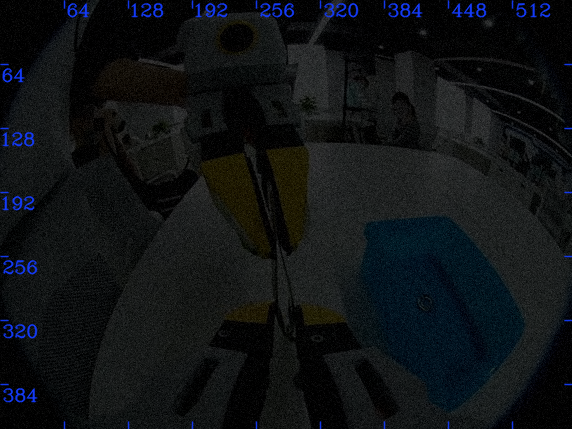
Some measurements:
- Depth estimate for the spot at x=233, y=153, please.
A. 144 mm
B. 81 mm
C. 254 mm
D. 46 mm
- B
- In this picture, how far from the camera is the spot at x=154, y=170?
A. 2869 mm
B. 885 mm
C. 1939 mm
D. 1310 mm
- A
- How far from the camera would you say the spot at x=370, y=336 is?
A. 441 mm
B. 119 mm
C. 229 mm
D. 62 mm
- B
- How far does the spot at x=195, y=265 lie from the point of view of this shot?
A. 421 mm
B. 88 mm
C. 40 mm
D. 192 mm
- D
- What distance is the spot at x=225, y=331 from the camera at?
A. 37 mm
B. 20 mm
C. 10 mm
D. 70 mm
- D
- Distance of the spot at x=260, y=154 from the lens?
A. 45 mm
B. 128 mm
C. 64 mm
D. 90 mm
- D
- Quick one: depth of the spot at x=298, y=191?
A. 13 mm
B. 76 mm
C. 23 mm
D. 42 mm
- B
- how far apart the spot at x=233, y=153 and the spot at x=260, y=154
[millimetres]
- 14 mm
